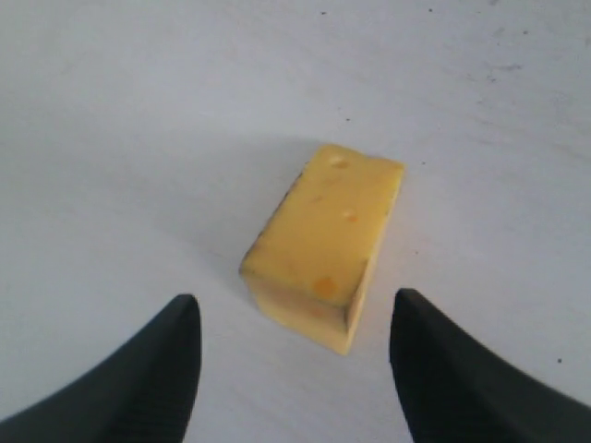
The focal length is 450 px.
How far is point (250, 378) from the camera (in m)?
0.164
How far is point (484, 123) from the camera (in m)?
0.162
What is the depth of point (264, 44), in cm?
19.2
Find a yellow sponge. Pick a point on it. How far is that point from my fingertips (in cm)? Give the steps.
Where the fingertips would meet: at (291, 323), depth ≈ 12.0 cm
Yellow sponge: at (323, 245), depth ≈ 13.1 cm
Forward = object depth - fingertip depth = 13.1 - 12.0 = 1.1 cm
Right of the fingertips ≈ 0.9 cm
Down from the fingertips ≈ -2.0 cm
Total distance = √(forward² + right² + down²) = √(1.1² + 0.9² + (-2.0)²) = 2.5 cm
